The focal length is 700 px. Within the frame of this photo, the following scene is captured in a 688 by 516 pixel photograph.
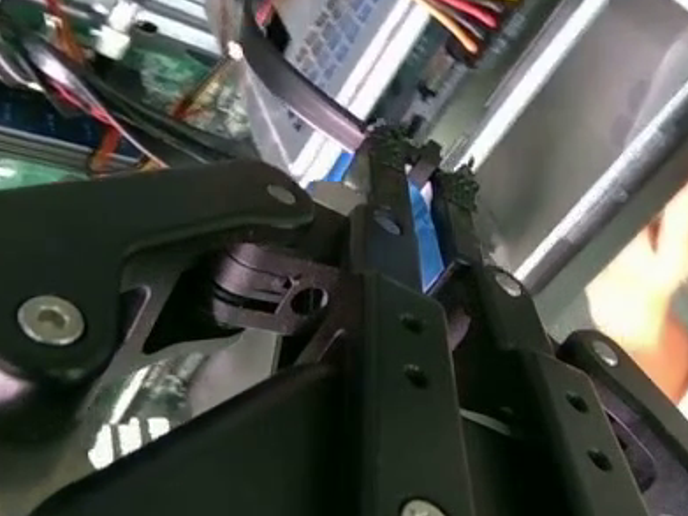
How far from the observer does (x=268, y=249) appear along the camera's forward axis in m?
0.109

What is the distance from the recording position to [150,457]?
0.220 ft

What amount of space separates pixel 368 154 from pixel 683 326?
25.54 inches

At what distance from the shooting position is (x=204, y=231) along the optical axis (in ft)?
0.313

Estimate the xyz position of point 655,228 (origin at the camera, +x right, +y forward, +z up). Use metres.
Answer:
(0.203, 0.452, 0.020)

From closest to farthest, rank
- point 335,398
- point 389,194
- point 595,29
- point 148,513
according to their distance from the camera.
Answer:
point 148,513 < point 335,398 < point 389,194 < point 595,29

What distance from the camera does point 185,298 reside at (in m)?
0.107

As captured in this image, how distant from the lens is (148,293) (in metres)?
0.094

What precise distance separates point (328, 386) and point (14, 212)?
1.64 inches

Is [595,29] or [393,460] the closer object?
[393,460]

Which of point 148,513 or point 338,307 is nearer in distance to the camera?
point 148,513

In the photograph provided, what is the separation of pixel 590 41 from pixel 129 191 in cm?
20.3

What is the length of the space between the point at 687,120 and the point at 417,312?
0.146 meters

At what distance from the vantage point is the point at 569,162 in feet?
0.809

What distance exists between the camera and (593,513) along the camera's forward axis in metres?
0.074

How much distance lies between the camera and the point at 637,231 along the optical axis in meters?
0.223

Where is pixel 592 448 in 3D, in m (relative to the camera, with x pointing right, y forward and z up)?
(0.030, 0.085, -0.023)

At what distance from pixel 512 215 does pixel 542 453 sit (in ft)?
0.613

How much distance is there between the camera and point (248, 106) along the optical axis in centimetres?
24.5

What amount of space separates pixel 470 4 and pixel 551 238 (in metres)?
0.090

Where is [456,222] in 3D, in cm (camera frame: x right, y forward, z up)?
(2.3, 14.3, 0.7)

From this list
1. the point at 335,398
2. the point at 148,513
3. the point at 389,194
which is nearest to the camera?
the point at 148,513

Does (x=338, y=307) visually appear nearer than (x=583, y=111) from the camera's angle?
Yes
